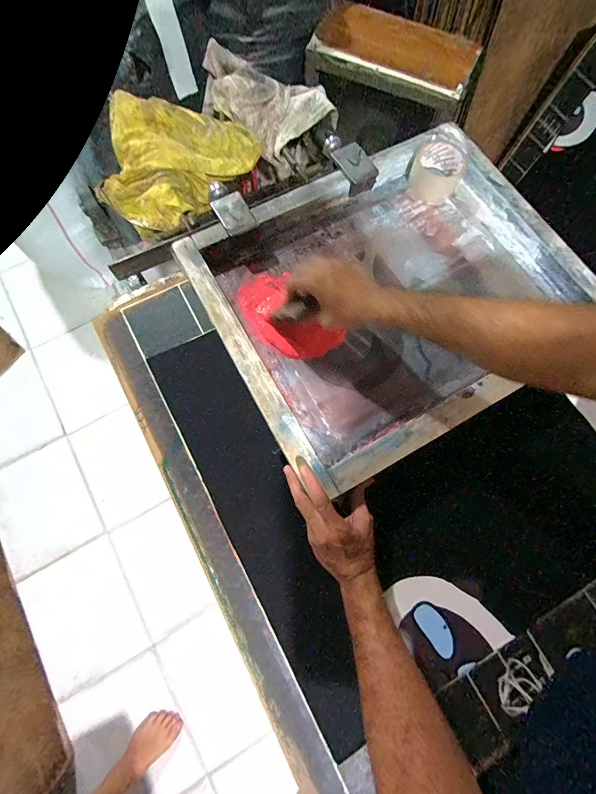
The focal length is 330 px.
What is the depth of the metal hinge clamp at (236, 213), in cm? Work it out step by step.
Opposite edges: (214, 182), (245, 233)
True size ≈ 9.9 cm
Apparent size = √((245 − 214)² + (233 − 182)²) = 60 px
Distance from the camera = focal length × true size / apparent size = 330 × 9.9 / 60 = 54.5 cm
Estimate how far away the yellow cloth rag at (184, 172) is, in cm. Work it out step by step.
Opposite edges: (109, 104), (261, 153)
True size ≈ 27.9 cm
Apparent size = √((261 − 109)² + (153 − 104)²) = 160 px
Distance from the camera = focal length × true size / apparent size = 330 × 27.9 / 160 = 57.5 cm
